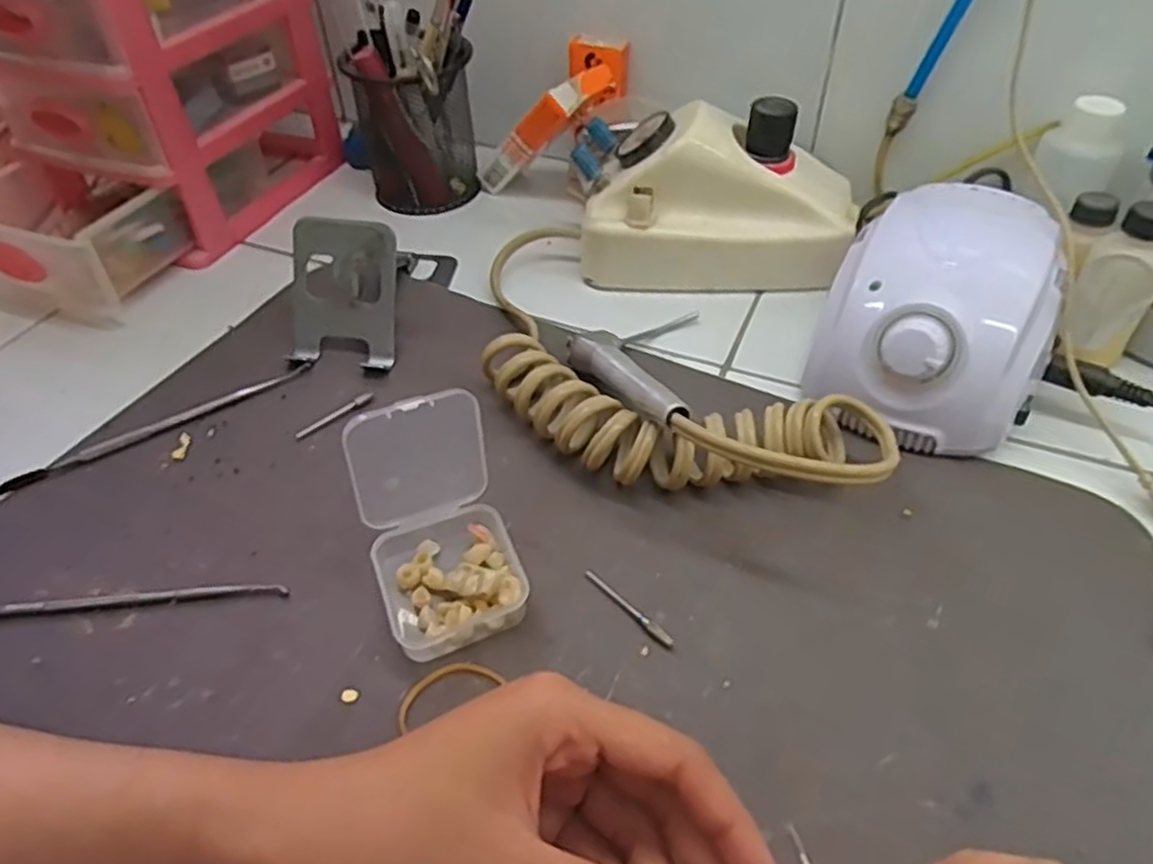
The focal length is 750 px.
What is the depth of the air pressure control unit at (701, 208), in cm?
46.6
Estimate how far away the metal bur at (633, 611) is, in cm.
31.1
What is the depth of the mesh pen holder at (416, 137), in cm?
53.6
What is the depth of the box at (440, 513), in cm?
30.1
